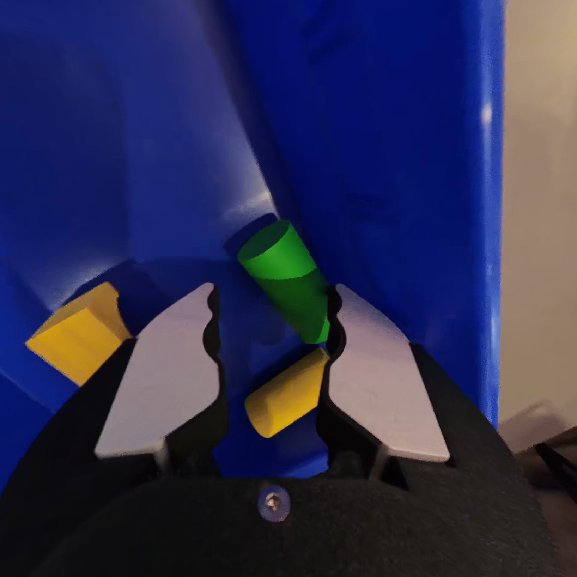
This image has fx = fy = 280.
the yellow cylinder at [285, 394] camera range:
17.0cm
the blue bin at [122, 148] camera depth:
12.3cm
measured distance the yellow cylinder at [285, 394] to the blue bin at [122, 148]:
15.0cm
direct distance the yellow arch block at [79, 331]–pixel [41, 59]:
10.3cm
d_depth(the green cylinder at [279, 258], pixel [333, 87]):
3.6cm
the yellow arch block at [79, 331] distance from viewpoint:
11.7cm
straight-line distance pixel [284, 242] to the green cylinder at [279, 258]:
0.7cm
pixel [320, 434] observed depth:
7.6cm
